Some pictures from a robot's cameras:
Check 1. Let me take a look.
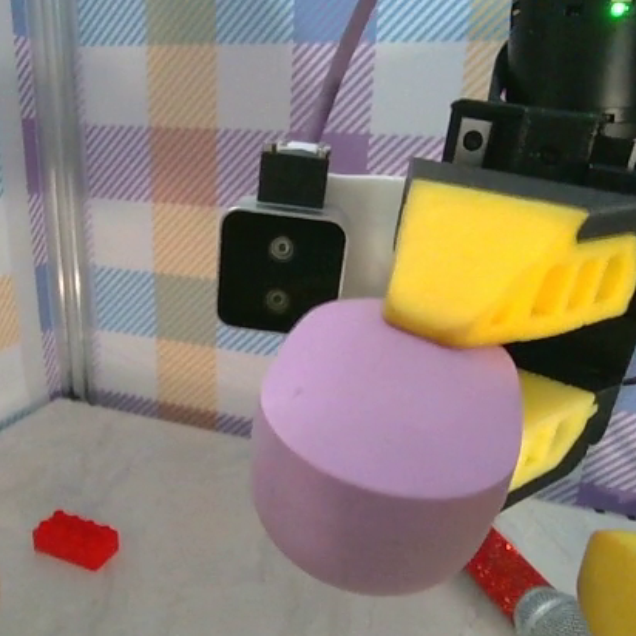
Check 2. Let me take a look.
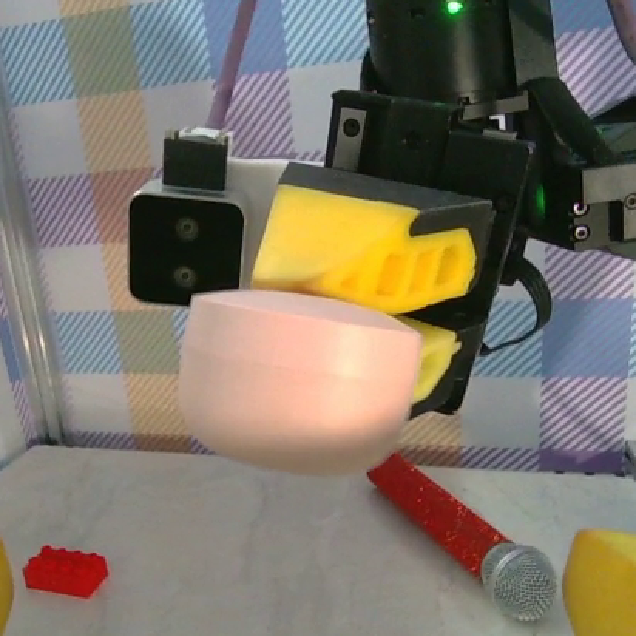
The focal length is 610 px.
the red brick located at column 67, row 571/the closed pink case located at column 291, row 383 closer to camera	the closed pink case
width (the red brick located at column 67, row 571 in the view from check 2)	0.036 m
